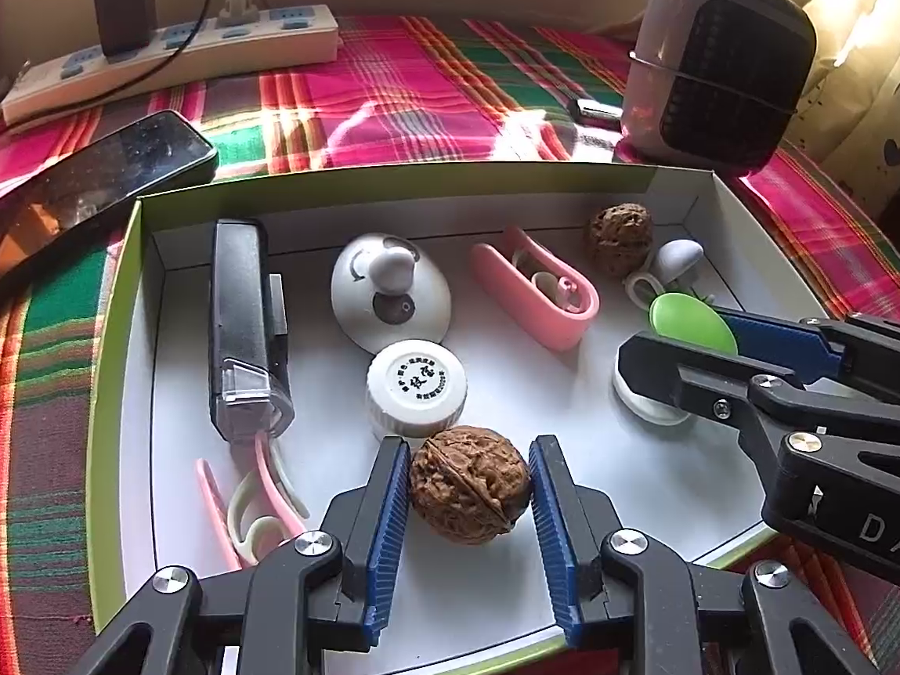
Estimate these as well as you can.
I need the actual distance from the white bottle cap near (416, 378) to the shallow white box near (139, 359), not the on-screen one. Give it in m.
About 0.082 metres apart.
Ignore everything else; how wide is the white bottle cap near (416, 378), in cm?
2.6 centimetres or so.
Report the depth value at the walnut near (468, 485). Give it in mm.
About 102 millimetres from the camera.
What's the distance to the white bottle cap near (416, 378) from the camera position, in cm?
Depth: 12.5 centimetres.
